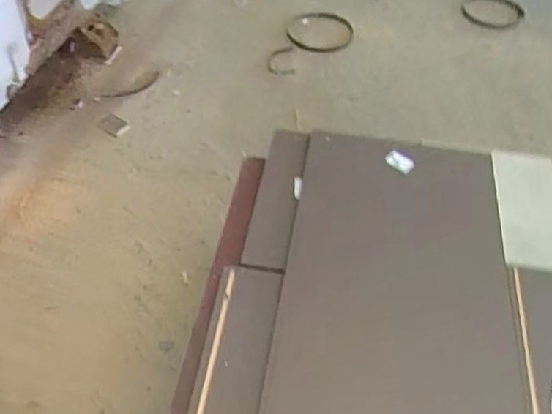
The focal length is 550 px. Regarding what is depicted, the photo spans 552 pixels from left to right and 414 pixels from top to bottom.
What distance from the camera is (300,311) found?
107.6 centimetres

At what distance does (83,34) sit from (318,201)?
110.1 centimetres

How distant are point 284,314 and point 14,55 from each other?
968mm

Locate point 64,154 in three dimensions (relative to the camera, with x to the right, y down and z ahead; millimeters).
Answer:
(-651, -161, 1689)

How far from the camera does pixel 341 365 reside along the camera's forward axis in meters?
1.00

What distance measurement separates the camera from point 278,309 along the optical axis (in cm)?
107.9

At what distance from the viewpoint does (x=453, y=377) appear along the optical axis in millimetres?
1018

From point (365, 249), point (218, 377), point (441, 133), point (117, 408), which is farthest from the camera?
point (441, 133)

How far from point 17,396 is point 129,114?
94.6 cm

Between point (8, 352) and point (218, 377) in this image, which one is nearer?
point (218, 377)

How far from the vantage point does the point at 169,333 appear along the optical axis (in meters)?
1.35

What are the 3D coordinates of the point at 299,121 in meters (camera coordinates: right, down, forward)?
(0.071, -0.262, 1.692)

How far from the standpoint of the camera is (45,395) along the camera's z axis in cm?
126.2

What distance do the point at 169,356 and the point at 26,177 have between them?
724mm

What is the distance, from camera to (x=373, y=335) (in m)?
1.08

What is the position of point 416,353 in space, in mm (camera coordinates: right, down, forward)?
(273, 284, 1064)

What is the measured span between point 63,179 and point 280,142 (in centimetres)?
69.8

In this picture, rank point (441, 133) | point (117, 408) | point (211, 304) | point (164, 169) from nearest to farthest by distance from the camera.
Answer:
point (211, 304) < point (117, 408) < point (164, 169) < point (441, 133)

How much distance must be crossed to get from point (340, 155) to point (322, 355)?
505mm

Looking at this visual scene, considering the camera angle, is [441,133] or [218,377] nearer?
[218,377]

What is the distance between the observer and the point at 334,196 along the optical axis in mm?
1333

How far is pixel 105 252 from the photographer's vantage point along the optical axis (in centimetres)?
149.6

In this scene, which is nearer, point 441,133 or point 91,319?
point 91,319
